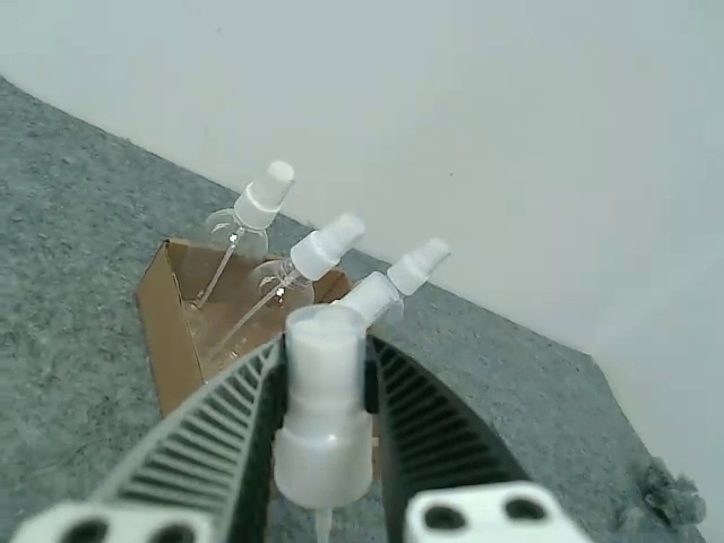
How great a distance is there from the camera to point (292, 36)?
45.1 centimetres

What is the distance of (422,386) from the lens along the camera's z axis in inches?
4.20

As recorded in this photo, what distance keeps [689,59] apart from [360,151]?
34.3 cm

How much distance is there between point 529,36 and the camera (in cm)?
47.6

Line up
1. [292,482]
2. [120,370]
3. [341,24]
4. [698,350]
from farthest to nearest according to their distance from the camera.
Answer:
[698,350], [341,24], [120,370], [292,482]

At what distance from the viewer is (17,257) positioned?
0.324m

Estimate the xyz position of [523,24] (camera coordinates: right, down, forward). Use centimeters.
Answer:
(14.7, -23.0, 46.8)

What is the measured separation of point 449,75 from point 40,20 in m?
0.356

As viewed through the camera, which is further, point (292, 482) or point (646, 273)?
point (646, 273)

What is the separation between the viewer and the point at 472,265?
0.676m

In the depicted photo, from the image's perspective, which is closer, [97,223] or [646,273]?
[97,223]

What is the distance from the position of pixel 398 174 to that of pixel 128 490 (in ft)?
1.691

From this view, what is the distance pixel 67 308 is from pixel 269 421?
275 mm

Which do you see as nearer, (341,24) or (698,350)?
(341,24)

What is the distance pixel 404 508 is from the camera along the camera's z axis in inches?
3.08

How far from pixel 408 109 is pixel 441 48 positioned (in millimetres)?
65

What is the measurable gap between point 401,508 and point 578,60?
528 millimetres

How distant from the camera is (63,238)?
35.3 centimetres

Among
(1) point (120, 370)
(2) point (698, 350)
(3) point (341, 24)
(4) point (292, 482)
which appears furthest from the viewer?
(2) point (698, 350)

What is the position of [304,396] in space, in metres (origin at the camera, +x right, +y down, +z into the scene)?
(-0.014, 0.029, 0.125)

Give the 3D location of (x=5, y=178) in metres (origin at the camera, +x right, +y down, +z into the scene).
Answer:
(-0.251, -0.069, 0.360)

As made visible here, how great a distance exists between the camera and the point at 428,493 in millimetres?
77

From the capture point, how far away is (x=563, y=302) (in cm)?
74.8
